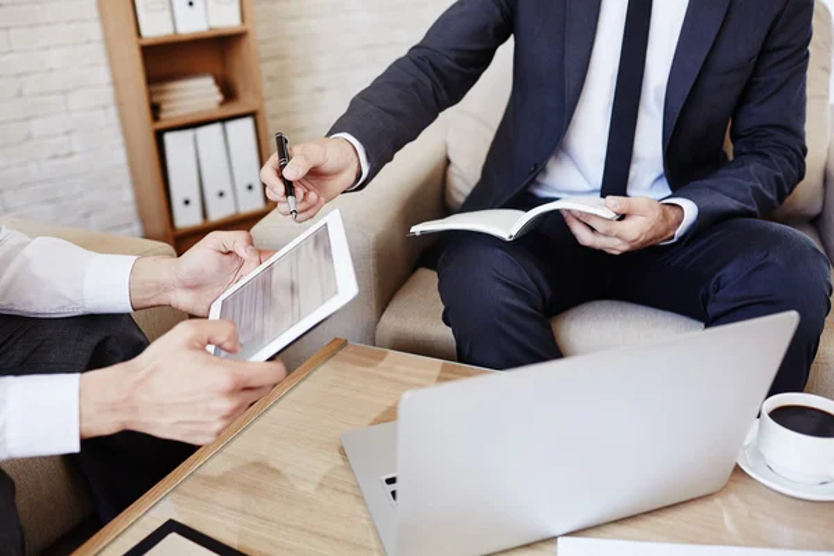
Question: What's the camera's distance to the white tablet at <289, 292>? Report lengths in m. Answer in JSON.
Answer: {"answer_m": 1.50}

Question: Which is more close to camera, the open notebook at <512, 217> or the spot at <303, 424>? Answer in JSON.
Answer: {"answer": "spot at <303, 424>"}

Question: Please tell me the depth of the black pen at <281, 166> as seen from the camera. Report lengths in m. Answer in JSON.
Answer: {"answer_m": 1.75}

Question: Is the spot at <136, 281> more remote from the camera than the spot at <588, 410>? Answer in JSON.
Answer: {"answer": true}

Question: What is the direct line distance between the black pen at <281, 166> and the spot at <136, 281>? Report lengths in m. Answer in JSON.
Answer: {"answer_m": 0.29}

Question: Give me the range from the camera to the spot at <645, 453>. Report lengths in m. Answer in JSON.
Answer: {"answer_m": 1.32}

